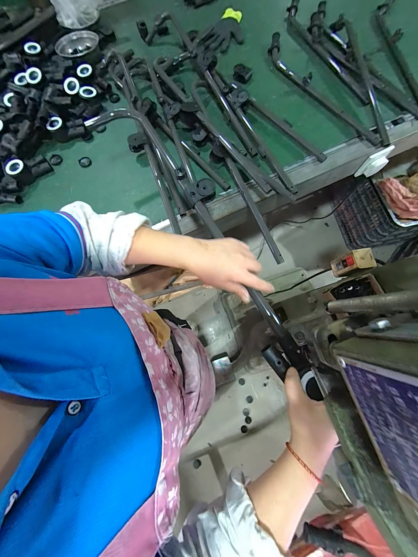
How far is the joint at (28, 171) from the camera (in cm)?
62.4
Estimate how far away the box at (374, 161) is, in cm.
67.7
